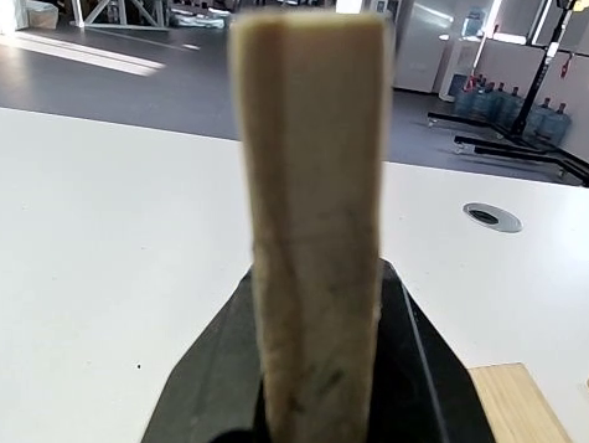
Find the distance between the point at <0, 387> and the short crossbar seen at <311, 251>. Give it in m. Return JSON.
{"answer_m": 0.176}
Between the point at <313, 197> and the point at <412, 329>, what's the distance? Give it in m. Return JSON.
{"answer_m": 0.029}
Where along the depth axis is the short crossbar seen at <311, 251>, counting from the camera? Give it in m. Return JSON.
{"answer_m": 0.051}
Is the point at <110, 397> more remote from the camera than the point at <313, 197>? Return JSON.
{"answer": true}
